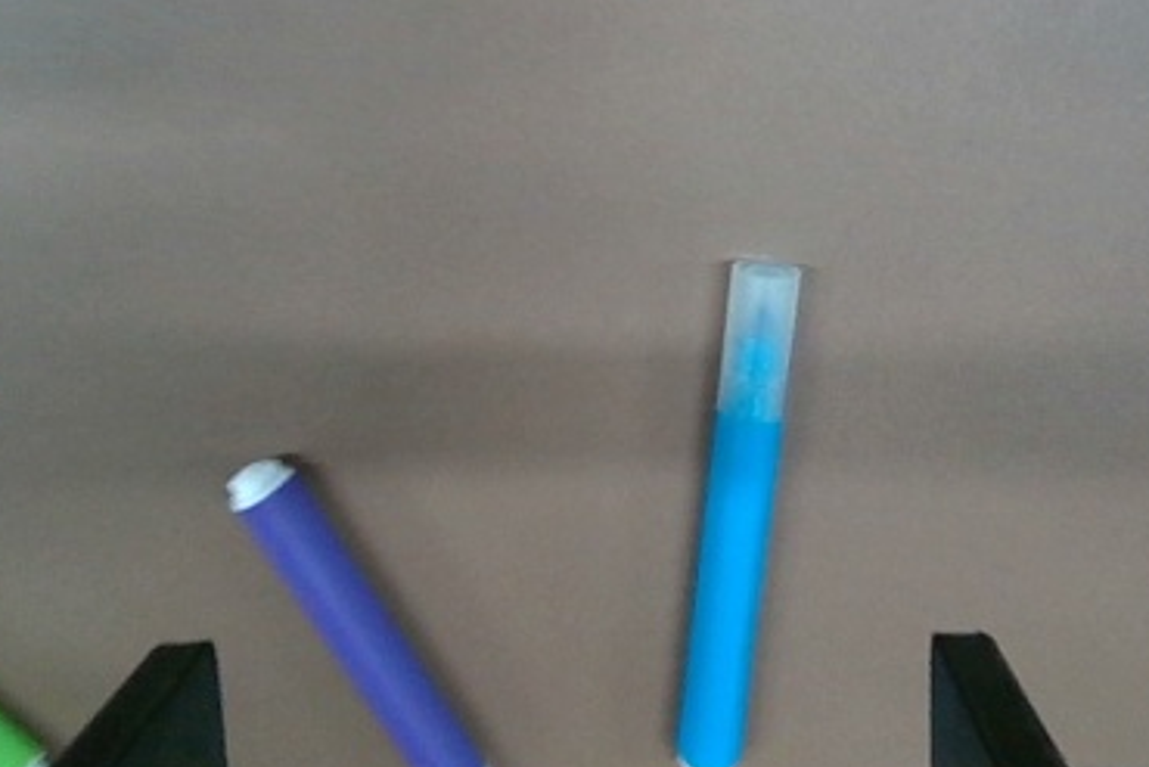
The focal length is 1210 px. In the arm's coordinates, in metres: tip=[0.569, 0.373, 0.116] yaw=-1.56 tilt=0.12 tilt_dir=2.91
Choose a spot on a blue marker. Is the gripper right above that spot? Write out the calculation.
Blue marker: at (743, 529)
Where the gripper would land: (619, 356)
Gap right in the image ≈ 0.029 m
Gap up in the image ≈ -0.038 m
Image right, in the arm's axes = (cos(yaw), sin(yaw)) = (cos(-1.56), sin(-1.56)) = (0.011, -1.000)
Image up, in the arm's axes = (-sin(yaw), cos(yaw)) = (1.000, 0.011)
Move = gap right · image right + gap up · image up = 0.029 · (0.011, -1.000) + (-0.038) · (1.000, 0.011) = (-0.038, -0.029) m
Target = tip + move = (0.569, 0.373) + (-0.038, -0.029) = (0.531, 0.344) m
Length of the move = √((-0.038)² + (-0.029)²) = 0.048 m
Lined up (within 0.02 m)? 0.048 ≥ 0.02, so no
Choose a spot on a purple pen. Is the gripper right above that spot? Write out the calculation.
Purple pen: at (377, 662)
Where the gripper would land: (619, 356)
Gap right in the image ≈ -0.059 m
Gap up in the image ≈ -0.072 m
Image right, in the arm's axes = (cos(yaw), sin(yaw)) = (cos(-1.56), sin(-1.56)) = (0.011, -1.000)
Image up, in the arm's axes = (-sin(yaw), cos(yaw)) = (1.000, 0.011)
Move = gap right · image right + gap up · image up = -0.059 · (0.011, -1.000) + (-0.072) · (1.000, 0.011) = (-0.073, 0.058) m
Target = tip + move = (0.569, 0.373) + (-0.073, 0.058) = (0.496, 0.431) m
Length of the move = √((-0.073)² + 0.058²) = 0.093 m
Lined up (within 0.02 m)? 0.093 ≥ 0.02, so no
